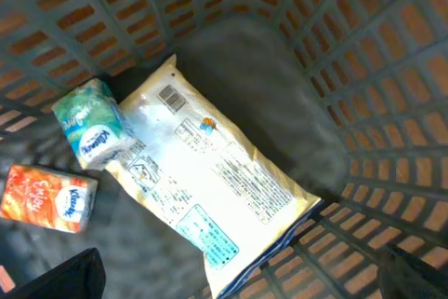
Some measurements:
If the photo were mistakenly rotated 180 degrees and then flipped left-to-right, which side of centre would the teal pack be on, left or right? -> left
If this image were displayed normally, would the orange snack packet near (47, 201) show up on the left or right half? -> left
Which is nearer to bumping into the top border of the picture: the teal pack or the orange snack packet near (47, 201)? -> the teal pack
